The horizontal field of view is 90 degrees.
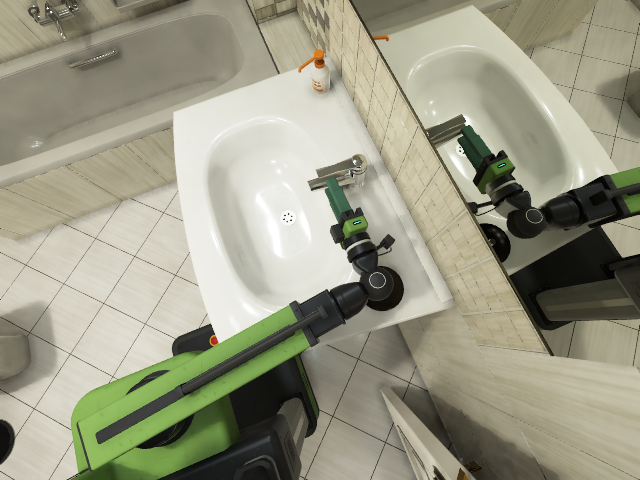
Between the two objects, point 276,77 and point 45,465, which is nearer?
point 276,77

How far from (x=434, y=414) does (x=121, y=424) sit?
1.363 m

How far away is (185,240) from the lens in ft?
5.807

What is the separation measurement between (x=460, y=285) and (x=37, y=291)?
2.116 m

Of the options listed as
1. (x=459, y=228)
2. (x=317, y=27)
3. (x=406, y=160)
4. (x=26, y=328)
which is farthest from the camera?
(x=26, y=328)

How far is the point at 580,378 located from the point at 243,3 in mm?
1973

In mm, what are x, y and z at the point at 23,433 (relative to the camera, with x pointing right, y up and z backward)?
(-1439, -939, -1541)

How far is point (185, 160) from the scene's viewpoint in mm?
939

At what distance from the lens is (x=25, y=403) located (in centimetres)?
157.8

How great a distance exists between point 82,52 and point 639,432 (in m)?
2.324

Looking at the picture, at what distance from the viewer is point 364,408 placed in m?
1.509

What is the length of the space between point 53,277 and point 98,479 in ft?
4.933

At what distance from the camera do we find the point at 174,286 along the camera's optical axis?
1703 millimetres

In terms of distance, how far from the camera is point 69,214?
1776 mm

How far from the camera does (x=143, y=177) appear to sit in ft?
5.666

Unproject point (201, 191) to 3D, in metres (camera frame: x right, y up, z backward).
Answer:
(-0.340, 0.139, -0.910)

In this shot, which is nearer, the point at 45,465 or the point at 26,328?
the point at 45,465

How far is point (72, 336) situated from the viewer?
5.430ft

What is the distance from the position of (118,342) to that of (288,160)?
1365 millimetres

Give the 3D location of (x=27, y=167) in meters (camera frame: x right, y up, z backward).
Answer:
(-1.299, 0.322, -1.411)

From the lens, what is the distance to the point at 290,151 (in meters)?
1.018

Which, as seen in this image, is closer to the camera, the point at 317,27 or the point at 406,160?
the point at 406,160

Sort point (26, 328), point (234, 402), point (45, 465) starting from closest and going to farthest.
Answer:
1. point (234, 402)
2. point (45, 465)
3. point (26, 328)
